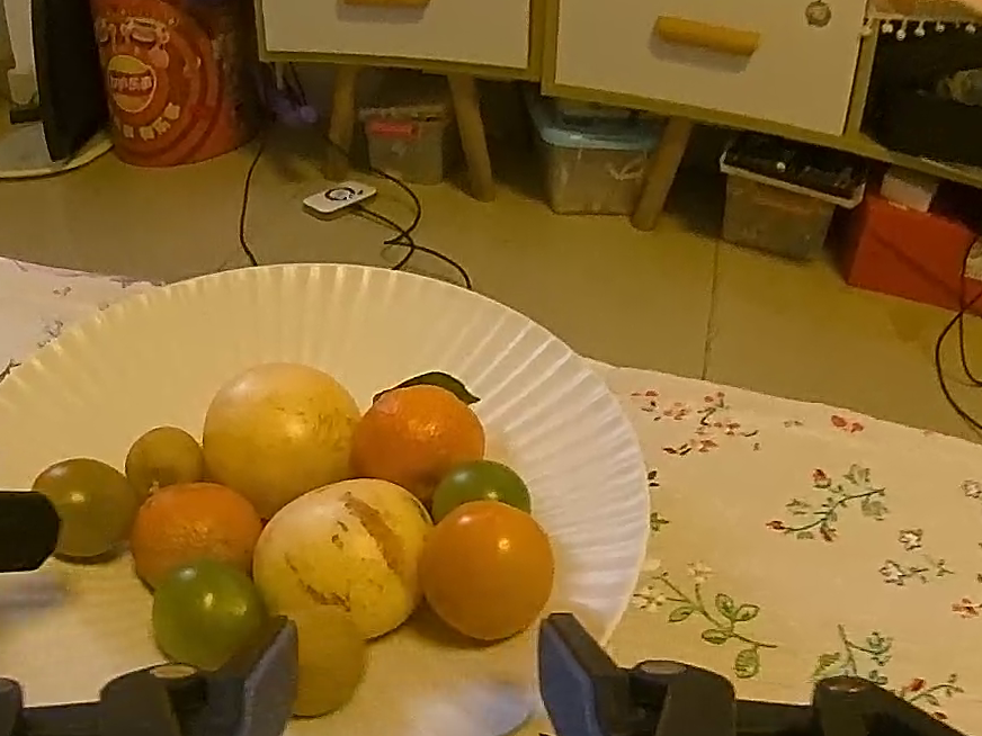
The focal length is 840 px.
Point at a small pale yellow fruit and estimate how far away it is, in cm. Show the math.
Pixel: (333, 652)
Opposite edges: (328, 606), (330, 711)
Apparent span = √((330 − 328)² + (711 − 606)²) = 105 px
Real span ≈ 2.5 cm
Distance = focal length × real span ÷ apparent span = 840 × 2.5 ÷ 105 = 20.0 cm
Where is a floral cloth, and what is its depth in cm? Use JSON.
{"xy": [765, 494], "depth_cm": 27.0}
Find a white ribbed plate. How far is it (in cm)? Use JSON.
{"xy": [64, 627], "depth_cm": 20.7}
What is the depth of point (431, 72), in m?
0.988
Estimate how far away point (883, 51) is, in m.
0.763
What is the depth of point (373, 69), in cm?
105.2
